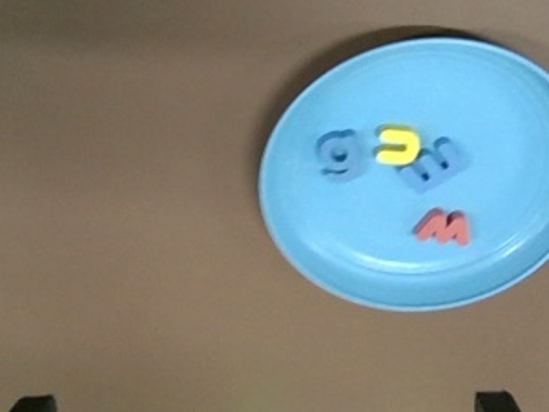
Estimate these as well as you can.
- From the camera's point of view, is pixel [449, 230] or pixel [135, 15] farther away?
- Pixel [449, 230].
- Please tell me the depth of pixel [484, 301] as seen from the camera. Give it in millimetres.
- About 502 mm.
- I want to know how far pixel [2, 8] is from the camera. Give it in millimetres.
- About 393 mm.
- How much distance separates the camera from pixel [466, 327] (millimetres)?
- About 518 mm.
- Which is further into the scene, pixel [70, 221] or pixel [329, 90]?
- Pixel [70, 221].
